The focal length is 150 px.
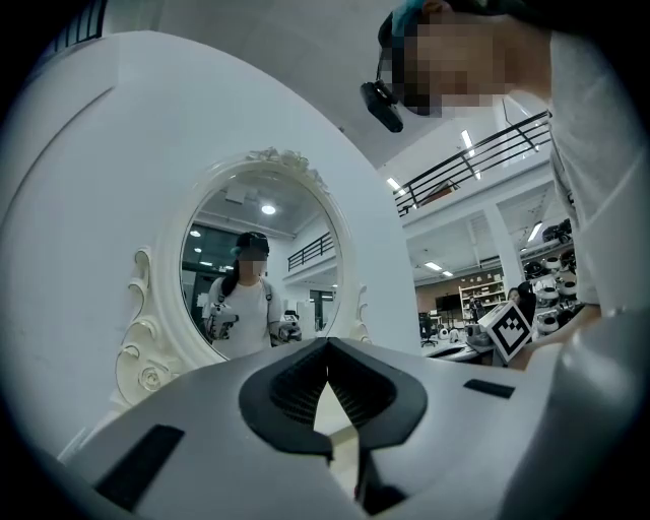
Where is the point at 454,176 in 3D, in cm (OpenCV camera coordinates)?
(299.0, -195.8, 260.1)

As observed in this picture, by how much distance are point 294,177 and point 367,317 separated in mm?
554

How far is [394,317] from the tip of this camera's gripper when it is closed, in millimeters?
665

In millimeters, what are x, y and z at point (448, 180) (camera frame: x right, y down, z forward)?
(2832, -1853, 2671)

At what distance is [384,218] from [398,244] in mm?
193

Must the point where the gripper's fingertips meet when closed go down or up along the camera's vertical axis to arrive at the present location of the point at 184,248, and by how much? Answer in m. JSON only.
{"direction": "up", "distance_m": 0.083}

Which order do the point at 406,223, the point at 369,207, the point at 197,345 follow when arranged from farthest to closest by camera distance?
the point at 406,223 > the point at 369,207 > the point at 197,345

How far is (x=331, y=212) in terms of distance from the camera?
54.3cm

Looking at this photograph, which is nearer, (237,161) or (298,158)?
(237,161)

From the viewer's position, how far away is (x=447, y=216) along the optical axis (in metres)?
2.357

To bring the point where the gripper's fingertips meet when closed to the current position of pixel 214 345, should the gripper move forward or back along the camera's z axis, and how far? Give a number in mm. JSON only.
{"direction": "forward", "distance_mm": 152}

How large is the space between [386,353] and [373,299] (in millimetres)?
527

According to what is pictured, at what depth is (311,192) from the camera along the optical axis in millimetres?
526

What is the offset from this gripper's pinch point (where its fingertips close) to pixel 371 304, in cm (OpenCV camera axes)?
(17.2, 10.8, 44.5)

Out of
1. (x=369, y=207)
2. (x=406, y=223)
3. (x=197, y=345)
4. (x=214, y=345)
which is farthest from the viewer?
(x=406, y=223)

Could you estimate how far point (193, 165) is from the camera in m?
0.283

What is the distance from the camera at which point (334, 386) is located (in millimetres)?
92

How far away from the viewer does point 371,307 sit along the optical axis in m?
0.549

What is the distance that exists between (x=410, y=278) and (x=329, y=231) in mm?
695

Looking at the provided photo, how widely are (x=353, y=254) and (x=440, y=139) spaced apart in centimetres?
497.5

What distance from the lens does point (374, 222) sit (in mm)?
775

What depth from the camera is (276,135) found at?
0.498 m

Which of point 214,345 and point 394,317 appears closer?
point 214,345

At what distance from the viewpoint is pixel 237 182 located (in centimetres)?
37.1

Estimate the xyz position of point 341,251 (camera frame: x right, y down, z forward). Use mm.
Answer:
(65, -37, 543)

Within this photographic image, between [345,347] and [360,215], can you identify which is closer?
[345,347]

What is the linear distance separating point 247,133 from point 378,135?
15.004 ft
